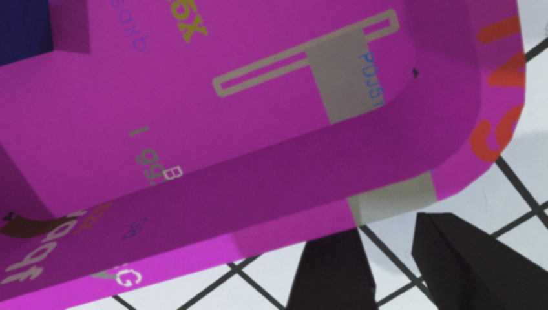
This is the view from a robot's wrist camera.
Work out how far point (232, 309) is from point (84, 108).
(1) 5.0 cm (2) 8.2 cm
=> 2
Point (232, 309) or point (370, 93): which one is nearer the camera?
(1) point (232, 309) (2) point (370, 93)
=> 2
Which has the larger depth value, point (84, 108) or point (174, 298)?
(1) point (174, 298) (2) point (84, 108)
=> 1
